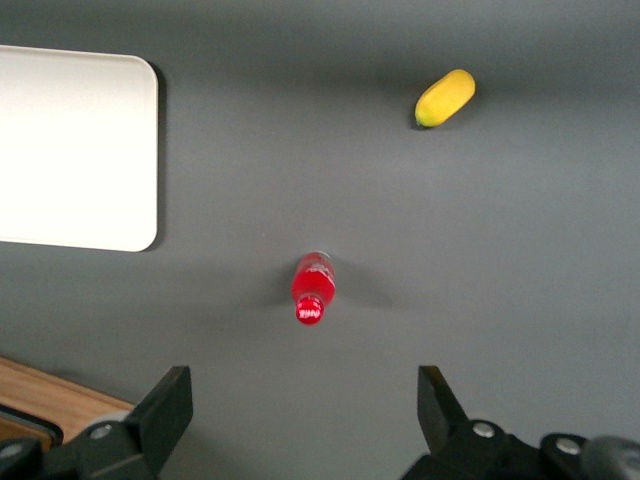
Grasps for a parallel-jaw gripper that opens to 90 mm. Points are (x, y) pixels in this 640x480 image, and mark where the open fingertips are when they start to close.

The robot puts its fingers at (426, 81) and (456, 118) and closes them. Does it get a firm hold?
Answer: Yes

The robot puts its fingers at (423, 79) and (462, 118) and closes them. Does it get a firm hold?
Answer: Yes

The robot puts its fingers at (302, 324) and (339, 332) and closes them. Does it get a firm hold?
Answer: No

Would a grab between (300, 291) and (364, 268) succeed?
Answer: No

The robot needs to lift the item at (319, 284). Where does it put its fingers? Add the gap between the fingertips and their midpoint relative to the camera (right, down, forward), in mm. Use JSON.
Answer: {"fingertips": [[278, 311], [340, 288]], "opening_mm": 71, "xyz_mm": [-16, 64, 410]}

